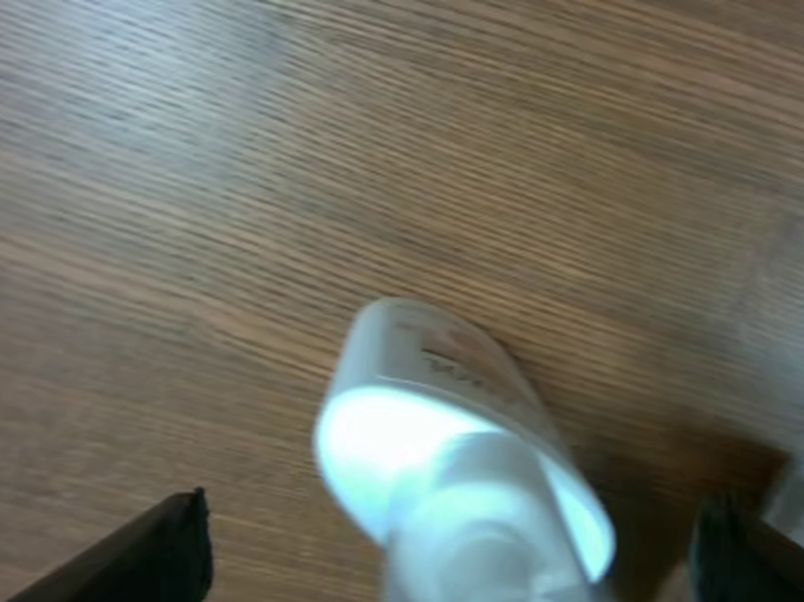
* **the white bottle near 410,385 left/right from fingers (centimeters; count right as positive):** -0.8
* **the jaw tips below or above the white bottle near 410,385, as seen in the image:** below
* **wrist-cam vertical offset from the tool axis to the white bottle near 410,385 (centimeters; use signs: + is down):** -0.5
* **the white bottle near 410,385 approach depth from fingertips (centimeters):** 2.9
